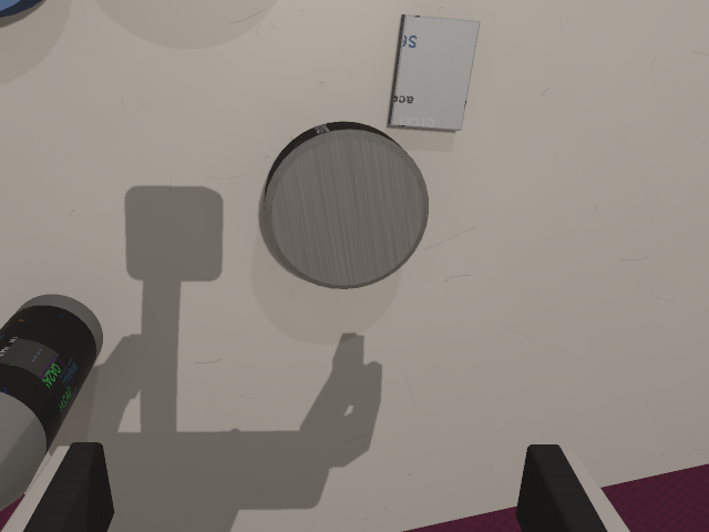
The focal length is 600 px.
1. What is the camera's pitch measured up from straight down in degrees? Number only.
23
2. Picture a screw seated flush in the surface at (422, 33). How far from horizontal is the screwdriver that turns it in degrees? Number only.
90
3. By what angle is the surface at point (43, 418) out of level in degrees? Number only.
90
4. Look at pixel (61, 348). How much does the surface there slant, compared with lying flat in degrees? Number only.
90
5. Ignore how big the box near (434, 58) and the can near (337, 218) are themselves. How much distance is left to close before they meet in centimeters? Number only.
0.5
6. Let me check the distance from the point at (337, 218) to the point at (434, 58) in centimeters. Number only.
9.4
